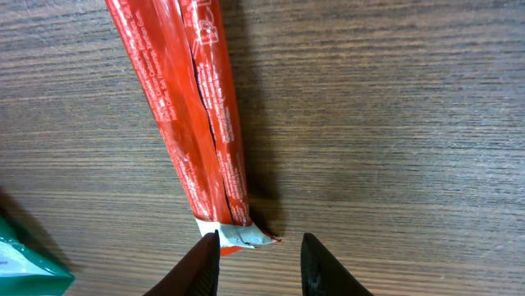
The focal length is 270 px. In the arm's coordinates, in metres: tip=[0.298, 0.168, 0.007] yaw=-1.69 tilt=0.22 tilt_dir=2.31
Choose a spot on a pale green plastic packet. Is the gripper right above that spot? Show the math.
Pale green plastic packet: pixel (34, 276)
Spot straight below the gripper: (262, 230)
Gap right in the picture ~ -0.151 m
Gap up in the picture ~ -0.085 m
Picture right, in the arm's axes = (cos(yaw), sin(yaw)) = (cos(-1.69), sin(-1.69)) = (-0.119, -0.993)
Picture up, in the arm's axes = (-sin(yaw), cos(yaw)) = (0.993, -0.119)
Move = gap right * picture right + gap up * picture up = -0.151 * (-0.119, -0.993) + (-0.085) * (0.993, -0.119) = (-0.066, 0.160) m
Goal = tip + move = (0.298, 0.168) + (-0.066, 0.160) = (0.232, 0.328) m
Length of the move = sqrt((-0.066)**2 + 0.160**2) = 0.173 m
Lined up (within 0.02 m)? 0.173 >= 0.02, so no
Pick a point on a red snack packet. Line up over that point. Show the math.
Red snack packet: pixel (170, 30)
Spot straight below the gripper: (262, 230)
Gap right in the picture ~ -0.023 m
Gap up in the picture ~ 0.070 m
Picture right, in the arm's axes = (cos(yaw), sin(yaw)) = (cos(-1.69), sin(-1.69)) = (-0.119, -0.993)
Picture up, in the arm's axes = (-sin(yaw), cos(yaw)) = (0.993, -0.119)
Move = gap right * picture right + gap up * picture up = -0.023 * (-0.119, -0.993) + 0.070 * (0.993, -0.119) = (0.072, 0.015) m
Goal = tip + move = (0.298, 0.168) + (0.072, 0.015) = (0.370, 0.183) m
Length of the move = sqrt(0.072**2 + 0.015**2) = 0.074 m
Lined up already (within 0.02 m)? 0.074 >= 0.02, so no
